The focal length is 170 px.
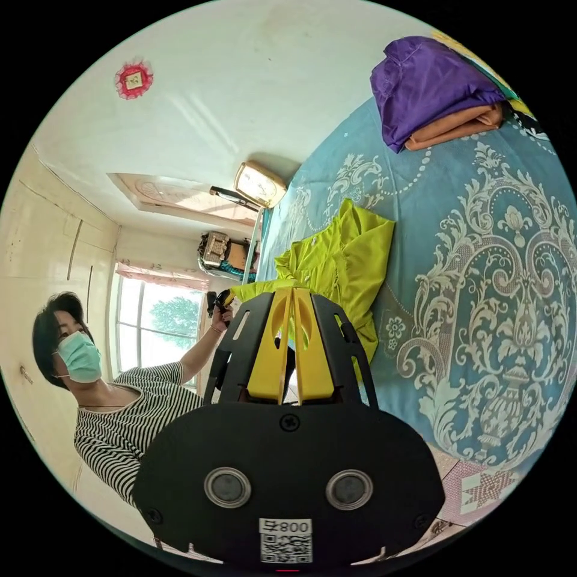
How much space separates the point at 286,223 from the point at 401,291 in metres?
0.97

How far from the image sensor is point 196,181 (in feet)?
4.48

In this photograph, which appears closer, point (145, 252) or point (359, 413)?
point (359, 413)

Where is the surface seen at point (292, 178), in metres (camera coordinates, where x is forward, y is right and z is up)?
(1.148, 0.015, 0.899)

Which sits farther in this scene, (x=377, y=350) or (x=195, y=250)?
(x=195, y=250)

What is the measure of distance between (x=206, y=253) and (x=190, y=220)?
0.68m

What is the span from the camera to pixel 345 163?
0.56 meters

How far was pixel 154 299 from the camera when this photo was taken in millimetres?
3442

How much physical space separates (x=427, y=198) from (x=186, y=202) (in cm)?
280.8

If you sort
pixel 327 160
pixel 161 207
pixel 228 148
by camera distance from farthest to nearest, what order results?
pixel 161 207, pixel 228 148, pixel 327 160

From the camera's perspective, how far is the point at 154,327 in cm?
349.8

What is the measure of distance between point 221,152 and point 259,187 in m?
0.45

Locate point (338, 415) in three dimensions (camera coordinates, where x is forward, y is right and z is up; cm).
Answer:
(4.6, 1.6, -4.1)

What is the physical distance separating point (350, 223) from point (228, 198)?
171.9cm

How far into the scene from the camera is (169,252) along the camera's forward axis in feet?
10.84

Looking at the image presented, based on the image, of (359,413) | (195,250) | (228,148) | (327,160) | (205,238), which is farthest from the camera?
(195,250)

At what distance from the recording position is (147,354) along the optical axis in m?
3.42

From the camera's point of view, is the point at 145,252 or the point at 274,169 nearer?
the point at 274,169

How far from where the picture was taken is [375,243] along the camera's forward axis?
0.37 meters

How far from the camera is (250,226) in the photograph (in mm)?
2841

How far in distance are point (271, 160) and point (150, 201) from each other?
2383 mm

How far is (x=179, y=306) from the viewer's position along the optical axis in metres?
3.69

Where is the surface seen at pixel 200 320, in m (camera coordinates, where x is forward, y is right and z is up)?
(3.807, -2.245, -0.696)
